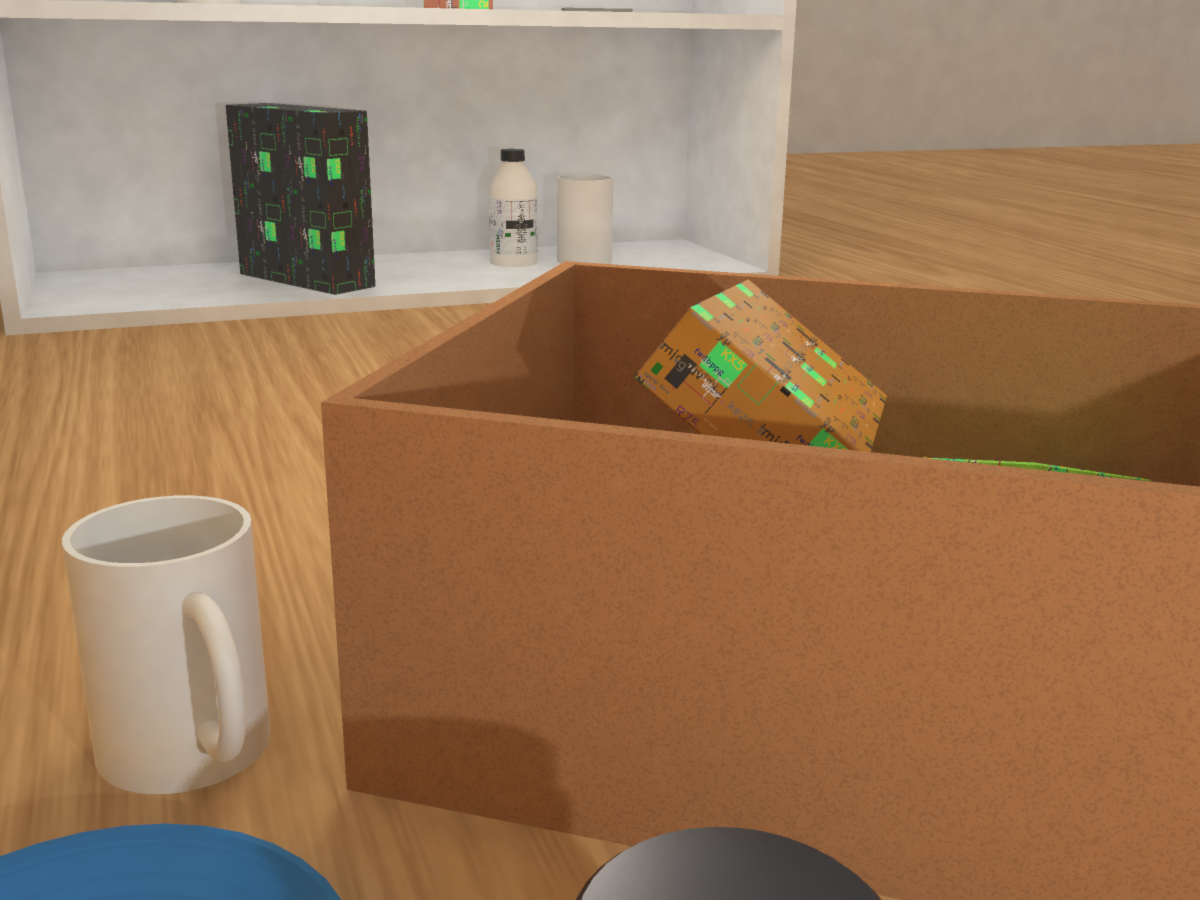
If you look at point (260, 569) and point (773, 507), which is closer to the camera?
point (773, 507)

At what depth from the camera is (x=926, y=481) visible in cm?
38.6

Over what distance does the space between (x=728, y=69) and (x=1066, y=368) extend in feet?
3.267

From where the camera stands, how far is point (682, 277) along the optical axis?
0.687 m

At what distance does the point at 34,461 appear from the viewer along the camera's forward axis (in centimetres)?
86.0

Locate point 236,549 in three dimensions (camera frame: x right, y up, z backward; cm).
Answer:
(-14.8, -4.1, -48.3)

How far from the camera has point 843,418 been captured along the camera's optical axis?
1.642 ft

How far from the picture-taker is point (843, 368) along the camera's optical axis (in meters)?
0.593

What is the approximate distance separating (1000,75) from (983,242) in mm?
1658

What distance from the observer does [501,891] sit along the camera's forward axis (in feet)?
1.445

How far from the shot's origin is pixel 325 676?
1.914ft

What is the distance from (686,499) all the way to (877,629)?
0.260 feet

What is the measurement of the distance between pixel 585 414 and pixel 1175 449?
0.333 metres

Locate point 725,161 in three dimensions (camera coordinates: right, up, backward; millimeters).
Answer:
(165, 380, -1565)

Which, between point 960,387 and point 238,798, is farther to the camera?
point 960,387

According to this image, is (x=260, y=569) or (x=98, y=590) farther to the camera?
(x=260, y=569)

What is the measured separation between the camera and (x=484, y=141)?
5.129ft

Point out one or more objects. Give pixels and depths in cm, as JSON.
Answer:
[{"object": "box", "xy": [761, 376], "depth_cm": 47.7}]
